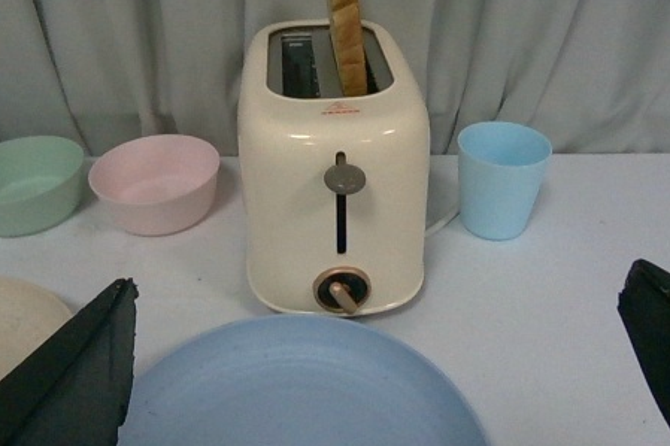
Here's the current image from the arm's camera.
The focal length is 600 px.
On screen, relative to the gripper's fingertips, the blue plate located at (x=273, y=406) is lower.
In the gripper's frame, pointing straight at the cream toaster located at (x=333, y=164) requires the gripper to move down.
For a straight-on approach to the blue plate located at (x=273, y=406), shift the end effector 2.9 cm to the left and 25.2 cm down.
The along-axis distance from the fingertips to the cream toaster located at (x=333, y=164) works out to 23.0 cm.
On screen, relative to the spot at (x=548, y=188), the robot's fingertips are lower.
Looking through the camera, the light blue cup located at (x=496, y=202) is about 48.4 cm away.
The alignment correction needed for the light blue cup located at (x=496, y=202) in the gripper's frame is 14.5 cm to the right and 21.0 cm down.
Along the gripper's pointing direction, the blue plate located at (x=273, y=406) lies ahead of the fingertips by 16.1 cm.
